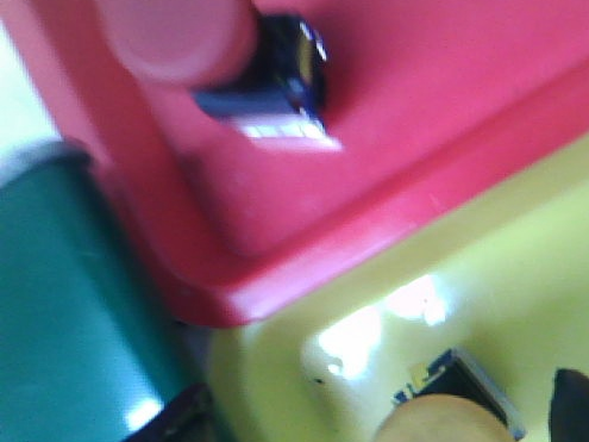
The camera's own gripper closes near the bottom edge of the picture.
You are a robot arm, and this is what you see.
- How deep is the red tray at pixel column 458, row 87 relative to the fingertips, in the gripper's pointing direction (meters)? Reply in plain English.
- 0.123 m ahead.
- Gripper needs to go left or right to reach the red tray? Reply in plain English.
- Pretty sure it's right.
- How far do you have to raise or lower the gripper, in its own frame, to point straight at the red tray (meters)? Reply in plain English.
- Nudge it 0.056 m up.
